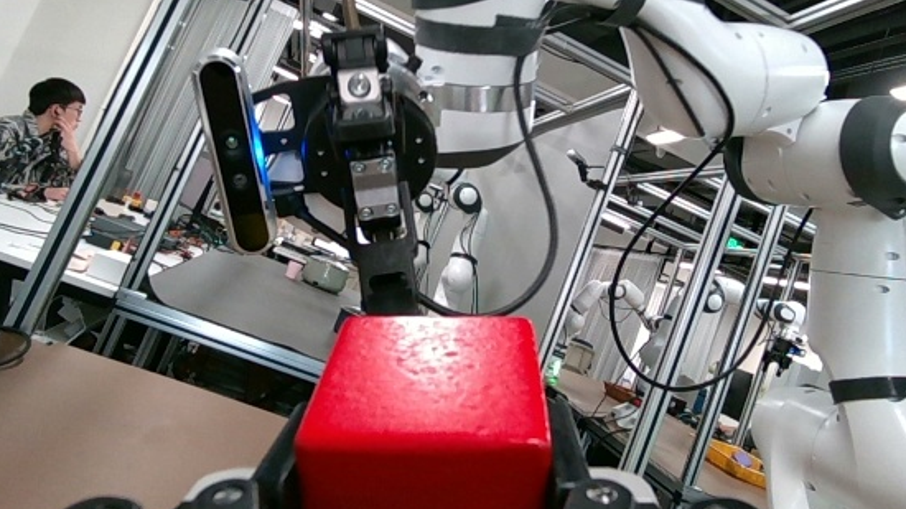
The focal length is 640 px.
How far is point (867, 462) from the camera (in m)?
0.603
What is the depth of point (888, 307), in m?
0.648
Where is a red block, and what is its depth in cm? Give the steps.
Position in the image: (424, 435)
Endpoints: (297, 449), (549, 449)
Size in the image = 549 - 297 = 252 px
Real size ≈ 5.2 cm
Distance = focal length × real size / size in the image = 640 × 5.2 / 252 = 13.2 cm
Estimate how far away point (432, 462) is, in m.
0.132
